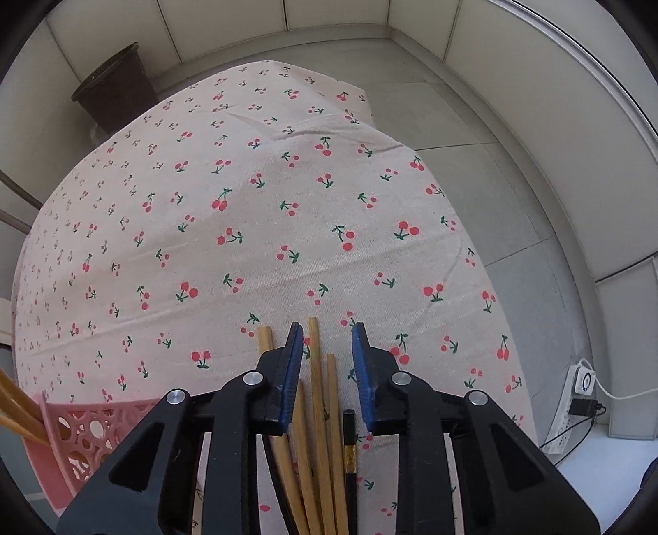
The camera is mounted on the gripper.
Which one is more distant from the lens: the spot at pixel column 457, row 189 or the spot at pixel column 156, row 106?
the spot at pixel column 457, row 189

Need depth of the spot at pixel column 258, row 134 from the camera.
approx. 0.180 m

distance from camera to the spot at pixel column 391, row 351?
approx. 0.138 m

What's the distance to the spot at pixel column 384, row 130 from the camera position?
approx. 0.528 m

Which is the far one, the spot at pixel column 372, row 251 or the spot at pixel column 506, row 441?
the spot at pixel column 372, row 251

